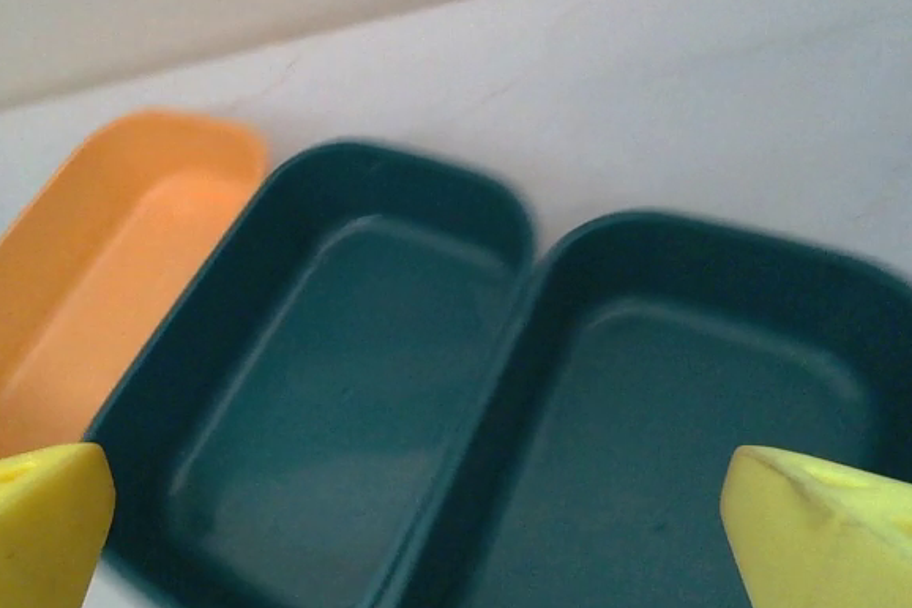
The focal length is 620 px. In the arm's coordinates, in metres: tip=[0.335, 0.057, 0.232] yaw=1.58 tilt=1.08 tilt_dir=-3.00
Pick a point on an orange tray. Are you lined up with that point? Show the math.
Orange tray: pixel (18, 365)
Going straight down, the gripper lands at: (535, 604)
Offset right in the picture ≈ -0.323 m
Offset up in the picture ≈ 0.141 m
Picture right, in the arm's axes = (cos(yaw), sin(yaw)) = (cos(1.58), sin(1.58)) = (-0.009, 1.000)
Picture up, in the arm's axes = (-sin(yaw), cos(yaw)) = (-1.000, -0.009)
Move = offset right × picture right + offset up × picture up = -0.323 × (-0.009, 1.000) + 0.141 × (-1.000, -0.009) = (-0.138, -0.324) m
Goal = tip + move = (0.335, 0.057) + (-0.138, -0.324) = (0.197, -0.267) m
Length of the move = √((-0.138)² + (-0.324)²) = 0.352 m
Lined up (within 0.02 m)? 0.352 ≥ 0.02, so no
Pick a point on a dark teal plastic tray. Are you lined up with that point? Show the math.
Dark teal plastic tray: pixel (276, 433)
Going straight down, the gripper lands at: (535, 604)
Offset right in the picture ≈ -0.130 m
Offset up in the picture ≈ 0.084 m
Picture right, in the arm's axes = (cos(yaw), sin(yaw)) = (cos(1.58), sin(1.58)) = (-0.009, 1.000)
Picture up, in the arm's axes = (-sin(yaw), cos(yaw)) = (-1.000, -0.009)
Move = offset right × picture right + offset up × picture up = -0.130 × (-0.009, 1.000) + 0.084 × (-1.000, -0.009) = (-0.083, -0.131) m
Goal = tip + move = (0.335, 0.057) + (-0.083, -0.131) = (0.252, -0.074) m
Length of the move = √((-0.083)² + (-0.131)²) = 0.155 m
Lined up (within 0.02 m)? 0.155 ≥ 0.02, so no
